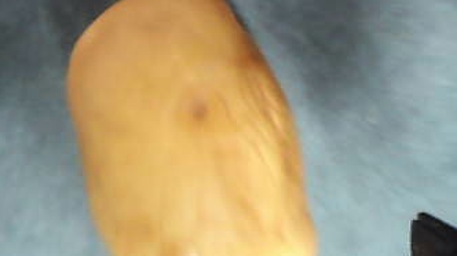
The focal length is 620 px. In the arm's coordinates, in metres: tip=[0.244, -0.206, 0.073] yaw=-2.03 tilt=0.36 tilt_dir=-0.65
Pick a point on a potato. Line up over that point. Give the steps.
Potato: pixel (190, 154)
Where the gripper would land: (199, 229)
Offset right in the picture ≈ -0.002 m
Offset up in the picture ≈ 0.017 m
Picture right, in the arm's axes = (cos(yaw), sin(yaw)) = (cos(-2.03), sin(-2.03)) = (-0.443, -0.896)
Picture up, in the arm's axes = (-sin(yaw), cos(yaw)) = (0.896, -0.443)
Move = offset right * picture right + offset up * picture up = -0.002 * (-0.443, -0.896) + 0.017 * (0.896, -0.443) = (0.016, -0.006) m
Target = tip + move = (0.244, -0.206) + (0.016, -0.006) = (0.260, -0.212) m
Distance to move = sqrt(0.016^2 + (-0.006)^2) = 0.017 m
Lined up before moving (within 0.02 m)? 0.017 < 0.02, so yes
